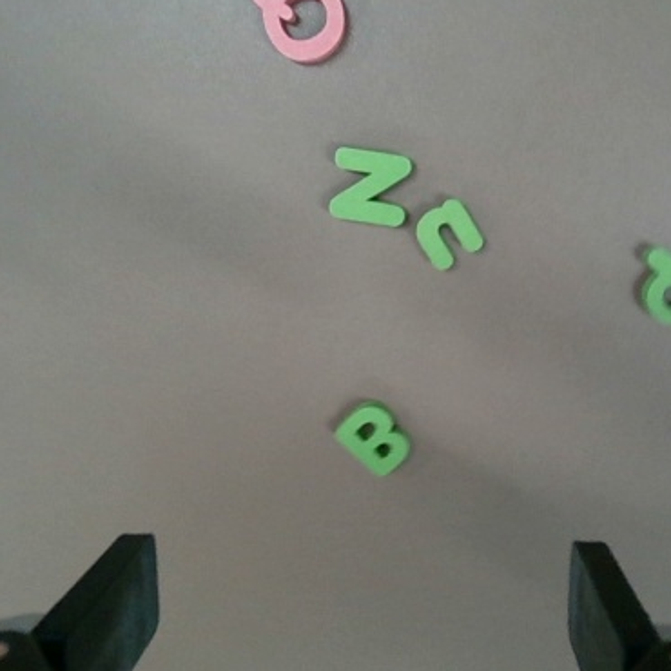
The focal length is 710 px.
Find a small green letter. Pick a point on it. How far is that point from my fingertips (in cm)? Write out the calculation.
Where the fingertips would meet: at (364, 574), depth: about 16.4 cm
Small green letter: at (369, 432), depth: about 32.4 cm
Forward = object depth - fingertip depth = 32.4 - 16.4 = 16.0 cm
Right of the fingertips: about -0.8 cm
Down from the fingertips: about -0.5 cm
Straight-line distance = sqrt(forward^2 + right^2 + down^2) = sqrt(16.0^2 + (-0.8)^2 + (-0.5)^2) = 16.0 cm
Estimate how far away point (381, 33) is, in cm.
28.5
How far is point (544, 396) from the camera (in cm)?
31.8
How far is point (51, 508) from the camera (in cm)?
34.4
